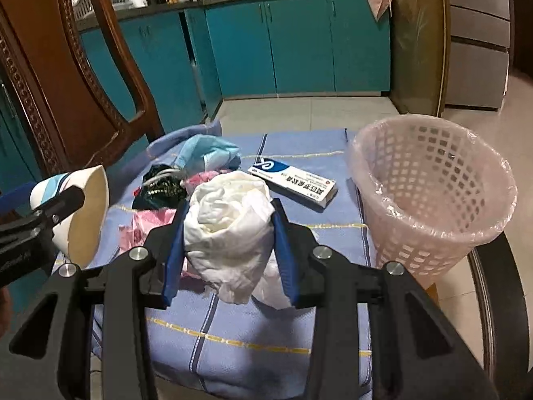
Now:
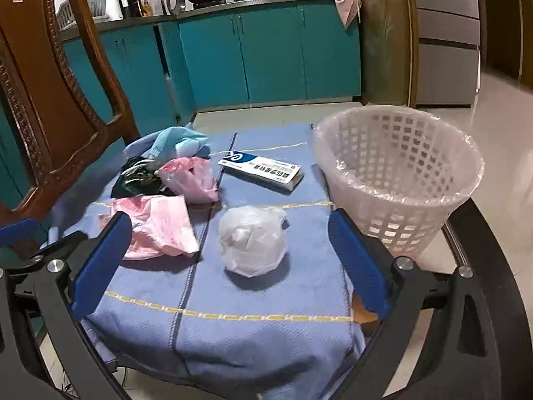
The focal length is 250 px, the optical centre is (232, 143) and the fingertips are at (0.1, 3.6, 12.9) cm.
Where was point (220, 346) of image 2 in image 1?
[240, 372]
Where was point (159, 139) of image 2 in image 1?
[186, 149]
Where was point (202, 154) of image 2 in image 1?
[232, 164]
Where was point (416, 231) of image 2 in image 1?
[444, 259]
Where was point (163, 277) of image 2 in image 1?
[187, 298]
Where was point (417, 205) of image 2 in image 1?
[451, 238]
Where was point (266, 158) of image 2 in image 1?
[299, 169]
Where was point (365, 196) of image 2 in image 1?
[401, 224]
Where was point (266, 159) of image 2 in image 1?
[299, 170]
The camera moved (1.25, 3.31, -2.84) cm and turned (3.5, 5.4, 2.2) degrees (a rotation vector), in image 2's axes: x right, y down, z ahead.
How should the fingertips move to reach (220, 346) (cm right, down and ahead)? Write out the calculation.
In image 1: (240, 372)
Lens distortion: too large to triangulate
Estimated depth ≈ 16.5 cm
Right of the camera ≈ -1.0 cm
Down from the camera ≈ 17.9 cm
From the fingertips = (right, down, depth) − fingertips = (-1.0, 17.9, 16.5) − (0.1, 3.6, 12.9) = (-1.1, 14.3, 3.6) cm
Between the fingers? no
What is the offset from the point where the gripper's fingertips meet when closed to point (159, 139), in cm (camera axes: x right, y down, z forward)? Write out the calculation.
In image 1: (186, 149)
Lens distortion: small
With the camera's turn undone = (186, 149) rotated by (-3.5, -5.4, -2.2) degrees = (161, 167)
Shift in y = 167 − 139 = 28 px
Pixels from centre = 167 − 143 = 24 px
Depth = (focal length × move down − pixels from centre × move ahead) / shift = (250 × 3.31 − 24 × (-2.84)) / 28 = (827.5 − (-68.16)) / 28 = 895.66 / 28 = 32.0 cm
Right of the camera ≈ -9.5 cm
Down from the camera ≈ -0.5 cm
From the fingertips = (right, down, depth) − fingertips = (-9.5, -0.5, 32.0) − (0.1, 3.6, 12.9) = (-9.6, -4.1, 19.1) cm
Between the fingers? no
